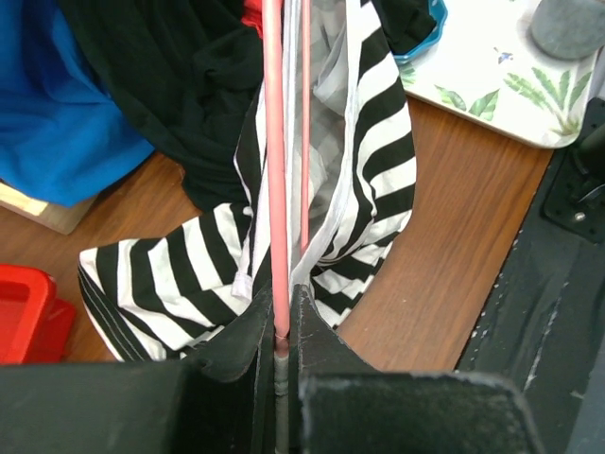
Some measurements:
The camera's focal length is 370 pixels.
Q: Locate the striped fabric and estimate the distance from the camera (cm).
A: 369,142, 28.6 centimeters
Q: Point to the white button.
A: I can't see the white button here.
